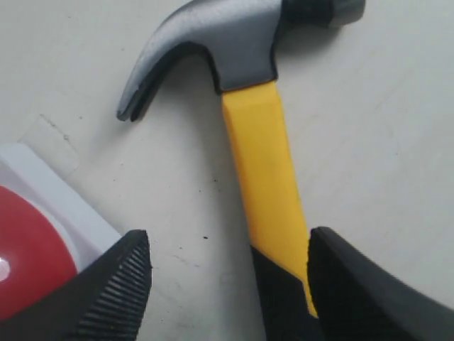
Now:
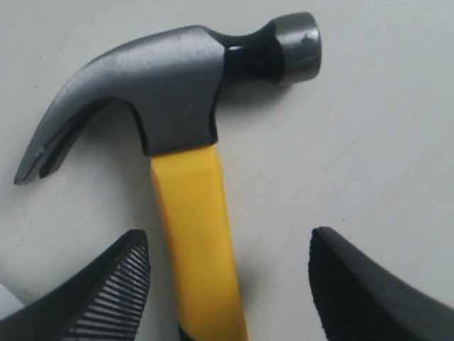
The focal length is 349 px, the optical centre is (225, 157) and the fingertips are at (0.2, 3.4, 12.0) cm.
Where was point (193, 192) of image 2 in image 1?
[259, 122]
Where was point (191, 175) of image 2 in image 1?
[257, 108]
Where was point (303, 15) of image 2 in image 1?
out of view
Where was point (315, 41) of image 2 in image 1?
out of view
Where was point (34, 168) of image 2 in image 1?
[131, 103]
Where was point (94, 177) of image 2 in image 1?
[174, 123]
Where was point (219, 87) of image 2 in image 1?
[278, 27]
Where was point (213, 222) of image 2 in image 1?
[278, 150]
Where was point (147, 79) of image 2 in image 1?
[217, 24]
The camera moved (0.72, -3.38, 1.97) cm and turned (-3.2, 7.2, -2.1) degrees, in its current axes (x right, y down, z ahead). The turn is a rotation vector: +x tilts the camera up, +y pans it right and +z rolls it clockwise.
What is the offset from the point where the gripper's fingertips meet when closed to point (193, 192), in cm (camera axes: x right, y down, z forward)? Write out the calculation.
In image 1: (259, 122)
Lens distortion: small
With the camera's turn undone = (259, 122) rotated by (3.2, -7.2, 2.1) degrees = (217, 103)
Disparity in y = 103 - 192 = -89 px
Pixels from centre = 103 - 157 = -54 px
Depth = (focal length * move down - pixels from centre * move ahead) / disparity = (349 * (-3.38) - (-54) * 1.97) / (-89) = (-1179.62 - (-106.38)) / (-89) = -1073.24 / (-89) = 12.1 cm
Right of the camera = (x - centre x) * depth / focal length = (193 - 225) * 12.1 / 349 = -1.1 cm
Down from the camera = (y - centre y) * depth / focal length = (192 - 157) * 12.1 / 349 = 1.2 cm
Offset = (right, down, depth) - fingertips = (-1.1, 1.2, 12.1) - (0.2, 3.4, 12.0) = (-1.3, -2.2, 0.1) cm
Is that point where the fingertips would close? no
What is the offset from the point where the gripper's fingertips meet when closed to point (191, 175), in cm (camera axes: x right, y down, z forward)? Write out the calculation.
In image 1: (257, 108)
Lens distortion: small
With the camera's turn undone = (257, 108) rotated by (3.2, -7.2, 2.1) degrees = (215, 89)
Disparity in y = 89 - 175 = -86 px
Pixels from centre = 89 - 157 = -68 px
Depth = (focal length * move down - pixels from centre * move ahead) / disparity = (349 * (-3.38) - (-68) * 1.97) / (-86) = (-1179.62 - (-133.96)) / (-86) = -1045.66 / (-86) = 12.2 cm
Right of the camera = (x - centre x) * depth / focal length = (191 - 225) * 12.2 / 349 = -1.2 cm
Down from the camera = (y - centre y) * depth / focal length = (175 - 157) * 12.2 / 349 = 0.6 cm
Offset = (right, down, depth) - fingertips = (-1.2, 0.6, 12.2) - (0.2, 3.4, 12.0) = (-1.4, -2.8, 0.2) cm
Is that point where the fingertips would close? no
